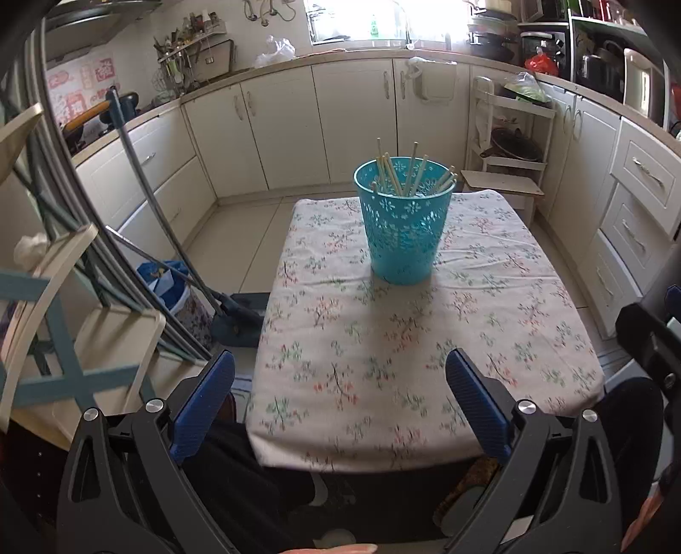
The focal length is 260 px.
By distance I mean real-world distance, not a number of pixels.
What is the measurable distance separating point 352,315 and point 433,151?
3.818 ft

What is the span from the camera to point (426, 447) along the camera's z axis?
22.7 cm

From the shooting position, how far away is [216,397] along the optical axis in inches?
3.48

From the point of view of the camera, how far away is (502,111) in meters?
0.88

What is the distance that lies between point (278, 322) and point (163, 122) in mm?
1281

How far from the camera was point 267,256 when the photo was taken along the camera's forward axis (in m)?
1.16

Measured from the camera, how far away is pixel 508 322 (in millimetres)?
316

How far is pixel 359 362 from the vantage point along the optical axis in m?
0.31

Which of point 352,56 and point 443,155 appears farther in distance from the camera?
point 443,155

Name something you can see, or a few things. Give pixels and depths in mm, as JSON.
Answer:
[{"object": "white shelf rack", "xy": [507, 141], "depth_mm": 926}, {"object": "mop", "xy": [170, 239], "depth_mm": 493}, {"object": "tabletop", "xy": [426, 362], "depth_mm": 300}]

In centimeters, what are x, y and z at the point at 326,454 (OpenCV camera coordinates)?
(-1.3, 19.4, 23.8)

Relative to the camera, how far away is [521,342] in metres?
0.29

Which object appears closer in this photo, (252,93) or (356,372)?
(356,372)

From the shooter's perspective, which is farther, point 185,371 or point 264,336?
point 185,371

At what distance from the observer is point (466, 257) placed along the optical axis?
1.367ft

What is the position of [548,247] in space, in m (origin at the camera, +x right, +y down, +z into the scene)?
(0.981, -0.137, 0.933)

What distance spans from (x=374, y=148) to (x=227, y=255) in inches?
36.05

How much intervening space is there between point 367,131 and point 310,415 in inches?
49.22
